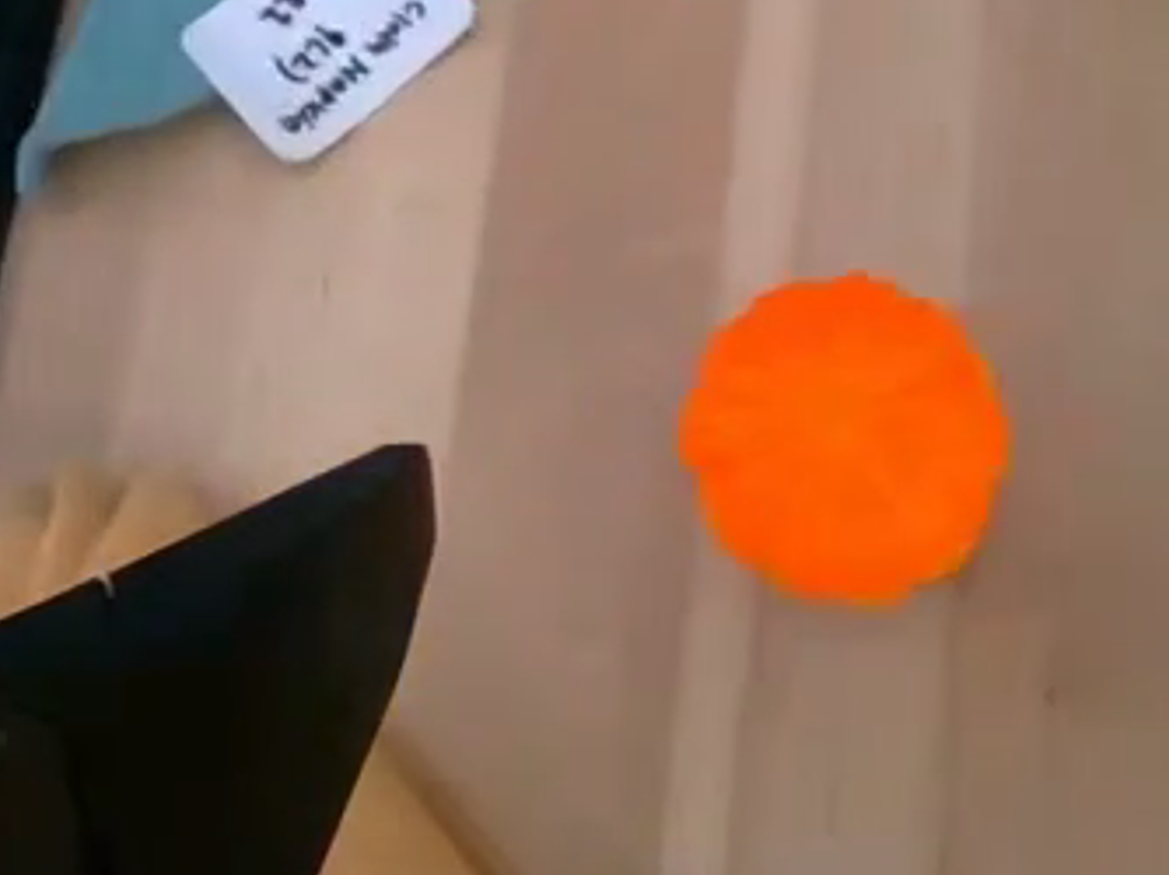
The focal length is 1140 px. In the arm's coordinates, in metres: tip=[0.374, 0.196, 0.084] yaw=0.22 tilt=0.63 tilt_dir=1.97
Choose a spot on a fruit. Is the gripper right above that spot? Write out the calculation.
Fruit: at (841, 439)
Going straight down, the gripper lands at: (867, 537)
Offset right in the picture: about -0.003 m
Offset up in the picture: about 0.013 m
Picture right, in the arm's axes = (cos(yaw), sin(yaw)) = (cos(0.22), sin(0.22)) = (0.976, 0.218)
Picture up, in the arm's axes = (-sin(yaw), cos(yaw)) = (-0.218, 0.976)
Move = offset right * picture right + offset up * picture up = -0.003 * (0.976, 0.218) + 0.013 * (-0.218, 0.976) = (-0.006, 0.012) m
Target = tip + move = (0.374, 0.196) + (-0.006, 0.012) = (0.368, 0.208) m
Distance to move = sqrt((-0.006)^2 + 0.012^2) = 0.013 m
Lined up (within 0.02 m)? 0.013 < 0.02, so yes
